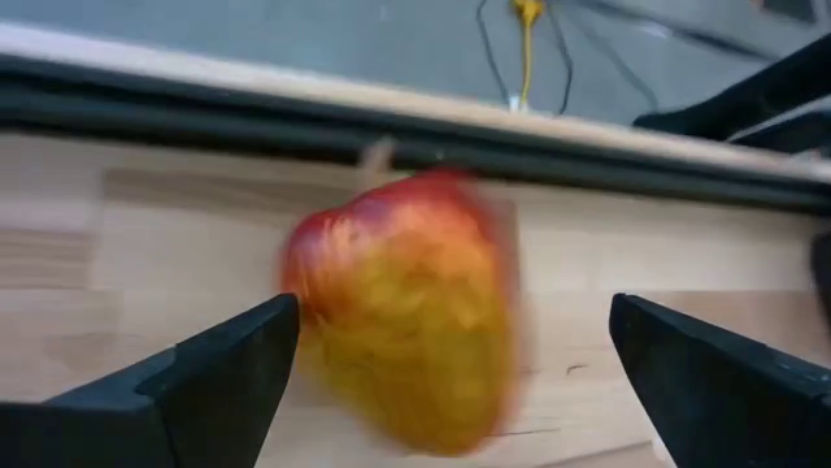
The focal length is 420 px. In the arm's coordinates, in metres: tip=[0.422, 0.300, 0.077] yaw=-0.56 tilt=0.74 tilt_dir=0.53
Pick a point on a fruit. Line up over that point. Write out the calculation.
Fruit: pixel (405, 306)
Spot straight below the gripper: (376, 331)
Error right in the image ≈ -0.007 m, after correcting for the viewing angle (in raw pixels, the point is right of the landing spot)
Error up in the image ≈ 0.003 m
Image right, in the arm's axes = (cos(yaw), sin(yaw)) = (cos(-0.56), sin(-0.56)) = (0.847, -0.531)
Image up, in the arm's axes = (-sin(yaw), cos(yaw)) = (0.531, 0.847)
Move = error right * image right + error up * image up = -0.007 * (0.847, -0.531) + 0.003 * (0.531, 0.847) = (-0.004, 0.006) m
New position = tip + move = (0.422, 0.300) + (-0.004, 0.006) = (0.418, 0.306) m
Length of the move = sqrt((-0.004)^2 + 0.006^2) = 0.007 m
Already lined up (within 0.02 m)? 0.007 < 0.02, so yes
